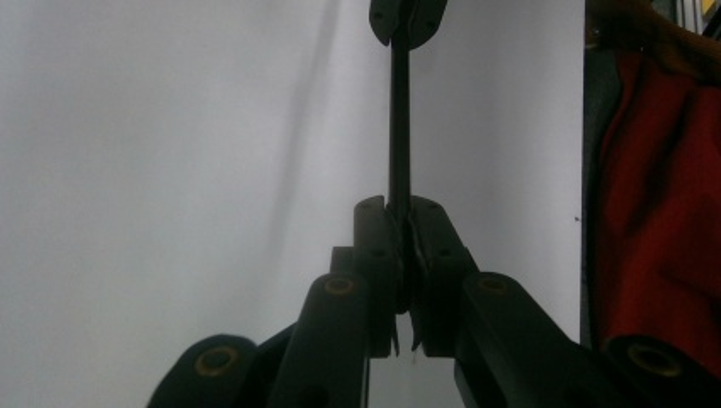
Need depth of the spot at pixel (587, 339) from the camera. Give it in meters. 0.213 meters.
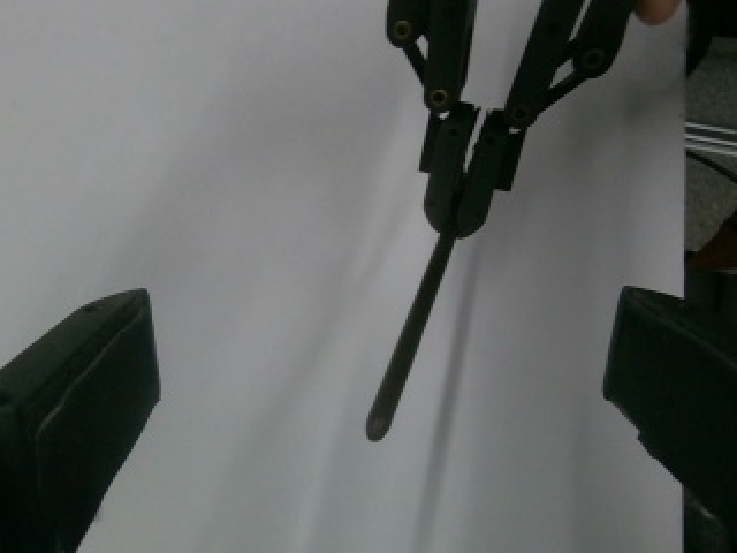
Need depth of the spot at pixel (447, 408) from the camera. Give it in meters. 0.205 meters.
